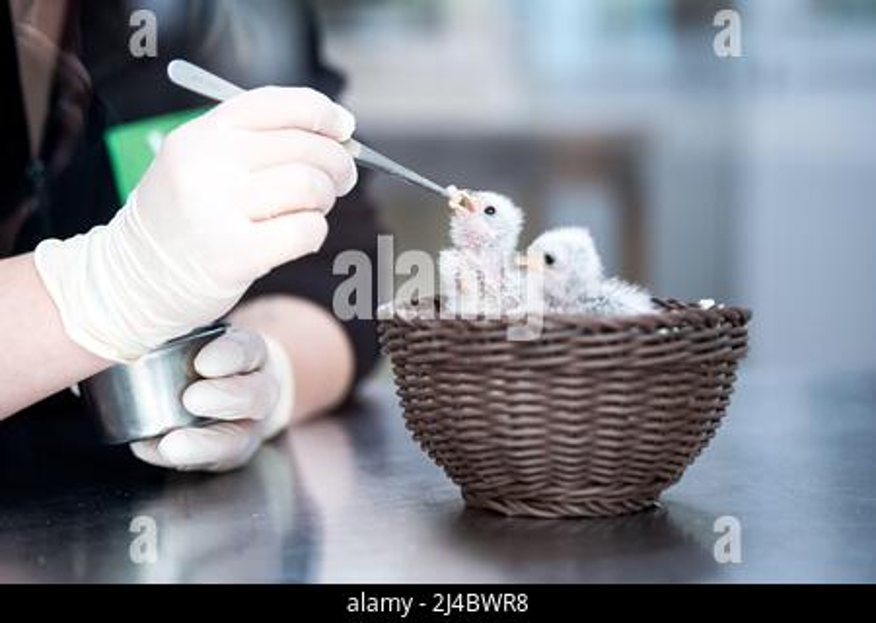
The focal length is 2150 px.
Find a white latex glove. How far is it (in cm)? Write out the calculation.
Pixel: (203, 220)
Endpoints: (67, 329), (343, 111)
Size in the image = sqrt((343 - 67)**2 + (329 - 111)**2) = 352 px
Physical size ~ 17.1 cm
Depth = focal length * physical size / size in the image = 2150 * 17.1 / 352 = 104.4 cm
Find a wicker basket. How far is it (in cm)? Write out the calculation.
Pixel: (567, 405)
Endpoints: (407, 413), (730, 390)
Size in the image = sqrt((730 - 407)**2 + (413 - 390)**2) = 324 px
Physical size ~ 14.9 cm
Depth = focal length * physical size / size in the image = 2150 * 14.9 / 324 = 98.9 cm
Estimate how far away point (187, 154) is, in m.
1.022
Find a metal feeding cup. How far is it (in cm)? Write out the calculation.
Pixel: (148, 390)
Endpoints: (102, 425), (226, 328)
Size in the image = sqrt((226 - 102)**2 + (425 - 328)**2) = 157 px
Physical size ~ 8.2 cm
Depth = focal length * physical size / size in the image = 2150 * 8.2 / 157 = 112.3 cm
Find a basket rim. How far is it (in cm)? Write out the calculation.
Pixel: (584, 322)
Endpoints: (378, 318), (752, 314)
Size in the image = sqrt((752 - 378)**2 + (318 - 314)**2) = 374 px
Physical size ~ 17.2 cm
Depth = focal length * physical size / size in the image = 2150 * 17.2 / 374 = 98.9 cm
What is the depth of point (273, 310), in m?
1.476
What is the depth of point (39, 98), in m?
1.407
